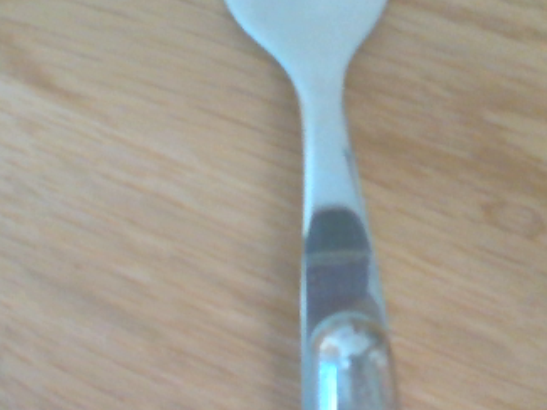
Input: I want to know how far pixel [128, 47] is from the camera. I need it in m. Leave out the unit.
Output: 0.142
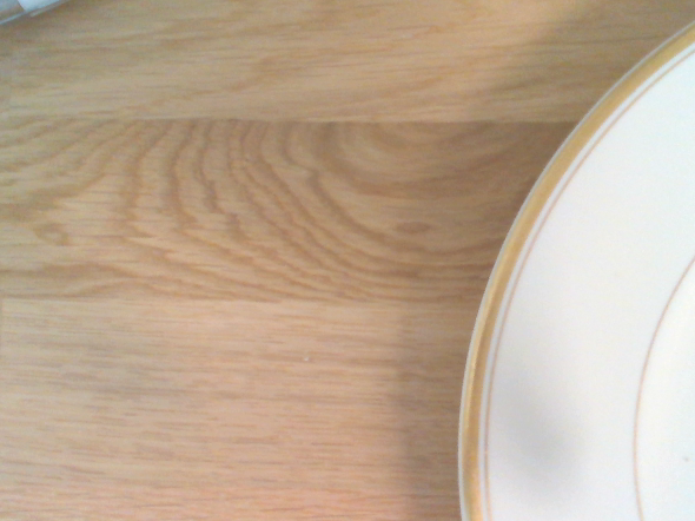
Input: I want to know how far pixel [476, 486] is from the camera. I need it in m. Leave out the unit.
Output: 0.170
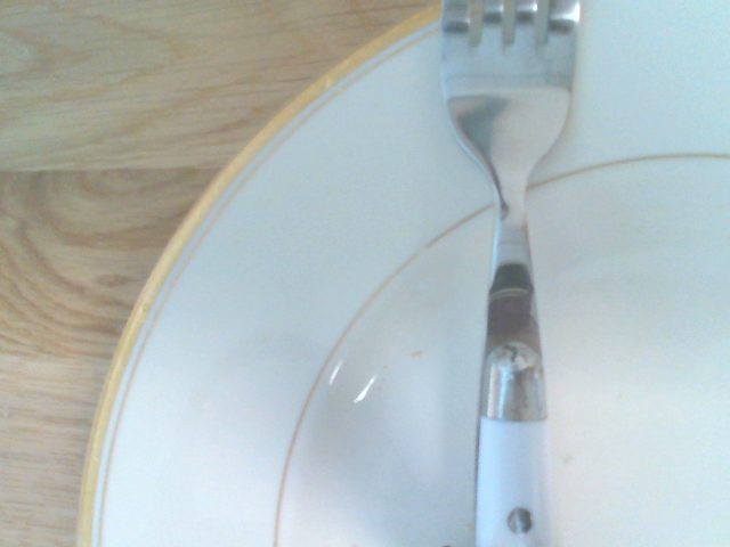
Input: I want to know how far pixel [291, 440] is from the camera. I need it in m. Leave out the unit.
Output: 0.155
